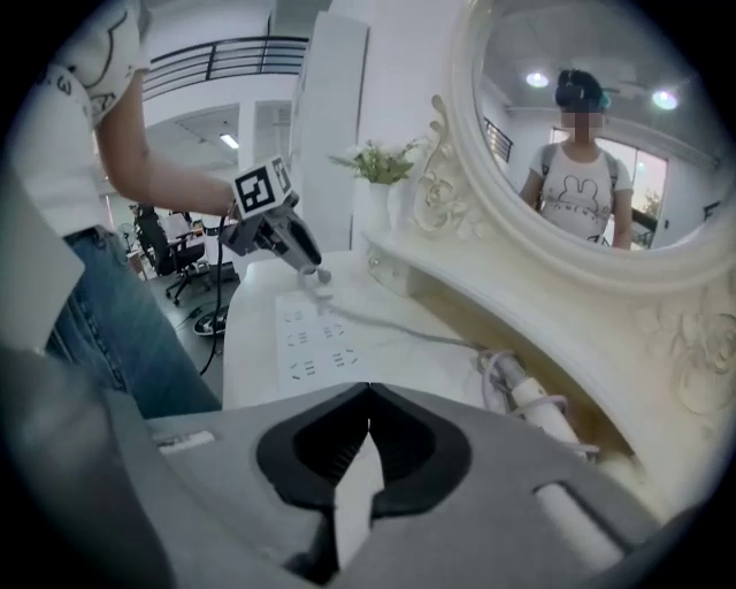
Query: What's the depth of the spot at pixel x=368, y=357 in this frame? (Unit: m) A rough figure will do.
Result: approximately 0.21 m
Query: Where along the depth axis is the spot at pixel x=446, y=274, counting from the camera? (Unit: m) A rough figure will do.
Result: approximately 0.22 m
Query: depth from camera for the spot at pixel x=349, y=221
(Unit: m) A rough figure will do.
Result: approximately 0.86 m
